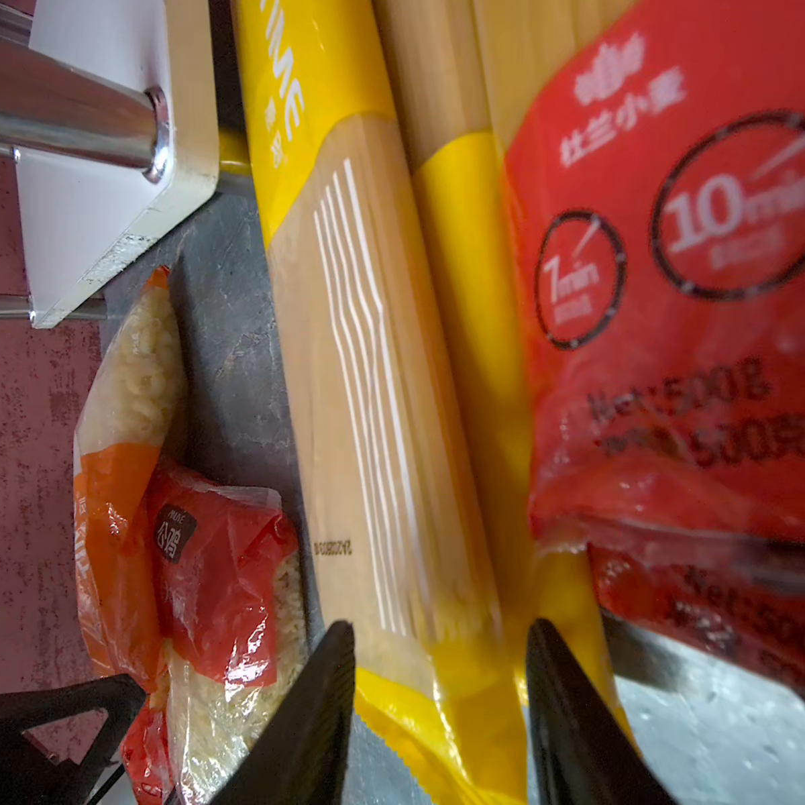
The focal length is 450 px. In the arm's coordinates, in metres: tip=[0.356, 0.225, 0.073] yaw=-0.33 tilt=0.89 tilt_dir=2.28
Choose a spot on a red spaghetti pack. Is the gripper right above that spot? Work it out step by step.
Red spaghetti pack: at (796, 180)
Spot straight below the gripper: (451, 635)
Offset right in the image: about 0.058 m
Offset up in the image: about 0.076 m
Image right, in the arm's axes = (cos(yaw), sin(yaw)) = (cos(-0.33), sin(-0.33)) = (0.946, -0.324)
Image up, in the arm's axes = (-sin(yaw), cos(yaw)) = (0.324, 0.946)
Move = offset right * image right + offset up * image up = 0.058 * (0.946, -0.324) + 0.076 * (0.324, 0.946) = (0.079, 0.053) m
Target = tip + move = (0.356, 0.225) + (0.079, 0.053) = (0.435, 0.278) m
Length of the move = sqrt(0.079^2 + 0.053^2) = 0.095 m
Lined up (within 0.02 m)? 0.095 >= 0.02, so no
